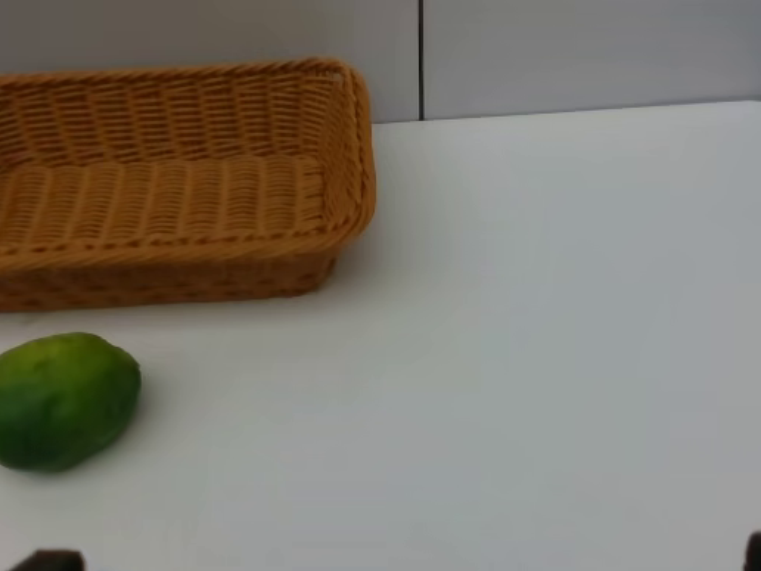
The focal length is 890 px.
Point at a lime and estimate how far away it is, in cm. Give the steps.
Position in the image: (52, 400)
Edge pixels: (38, 471), (68, 334)
Apparent size = √((68 - 38)² + (471 - 334)²) = 140 px
Actual size ≈ 7.0 cm
Distance = focal length × actual size / apparent size = 890 × 7.0 / 140 = 44.5 cm
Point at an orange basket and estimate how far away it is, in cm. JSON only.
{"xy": [137, 177], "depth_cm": 63.4}
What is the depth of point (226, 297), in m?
0.55
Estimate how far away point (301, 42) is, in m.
0.62
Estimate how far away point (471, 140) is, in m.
0.65
